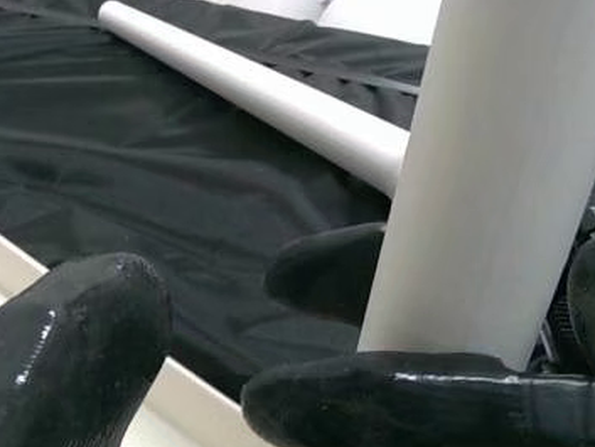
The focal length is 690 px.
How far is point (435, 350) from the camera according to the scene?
134mm

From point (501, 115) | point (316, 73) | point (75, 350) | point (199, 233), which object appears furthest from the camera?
point (316, 73)

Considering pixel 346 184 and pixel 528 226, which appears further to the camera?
pixel 346 184

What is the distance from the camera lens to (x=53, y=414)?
6.6cm

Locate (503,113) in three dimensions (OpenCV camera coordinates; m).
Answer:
(0.034, -0.018, 0.114)

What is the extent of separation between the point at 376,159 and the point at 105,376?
29.7 cm

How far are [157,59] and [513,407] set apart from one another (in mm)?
475

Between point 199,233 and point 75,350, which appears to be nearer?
point 75,350

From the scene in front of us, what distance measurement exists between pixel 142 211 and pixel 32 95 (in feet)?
0.648

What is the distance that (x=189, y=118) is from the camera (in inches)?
18.76

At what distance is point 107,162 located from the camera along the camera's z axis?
1.446 feet

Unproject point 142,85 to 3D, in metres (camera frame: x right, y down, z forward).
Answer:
(-0.118, -0.105, 0.525)

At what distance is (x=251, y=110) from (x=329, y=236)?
26.2 cm

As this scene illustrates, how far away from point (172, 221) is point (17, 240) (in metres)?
0.081

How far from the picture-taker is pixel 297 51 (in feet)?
1.871

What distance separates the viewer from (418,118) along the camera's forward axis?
0.128 meters

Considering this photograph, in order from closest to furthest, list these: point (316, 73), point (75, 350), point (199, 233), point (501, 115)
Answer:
point (75, 350) → point (501, 115) → point (199, 233) → point (316, 73)

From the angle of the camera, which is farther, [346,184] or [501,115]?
[346,184]

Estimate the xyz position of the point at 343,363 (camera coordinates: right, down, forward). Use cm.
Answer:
(0.9, 2.7, 13.3)

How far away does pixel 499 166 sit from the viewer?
0.385 feet

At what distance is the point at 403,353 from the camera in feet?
0.440

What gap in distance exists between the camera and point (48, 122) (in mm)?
492

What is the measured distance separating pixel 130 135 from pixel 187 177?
74 millimetres
